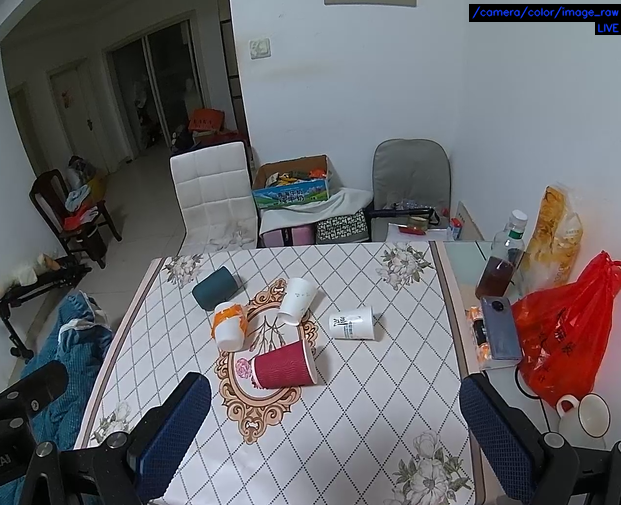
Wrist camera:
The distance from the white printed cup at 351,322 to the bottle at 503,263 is 37.3 centimeters.
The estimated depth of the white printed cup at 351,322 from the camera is 58.4 centimeters.
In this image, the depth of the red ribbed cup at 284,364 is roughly 51.6 centimeters.
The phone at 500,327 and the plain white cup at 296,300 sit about 44.3 centimeters from each other.
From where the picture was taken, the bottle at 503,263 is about 58.1 centimeters away.
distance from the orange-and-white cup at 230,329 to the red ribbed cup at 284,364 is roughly 15.5 centimeters
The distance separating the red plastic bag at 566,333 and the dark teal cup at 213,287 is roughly 77.7 centimeters.
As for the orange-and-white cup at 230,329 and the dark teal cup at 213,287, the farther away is the dark teal cup.
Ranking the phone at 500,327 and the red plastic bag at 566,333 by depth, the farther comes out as the phone.
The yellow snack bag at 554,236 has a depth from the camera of 47.8 centimeters.
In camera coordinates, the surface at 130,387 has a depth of 56.8 centimeters.
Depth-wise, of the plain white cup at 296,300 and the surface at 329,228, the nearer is the plain white cup at 296,300.
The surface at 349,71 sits 118.5 centimeters from the camera.
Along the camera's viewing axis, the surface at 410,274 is 74.8 centimeters out.
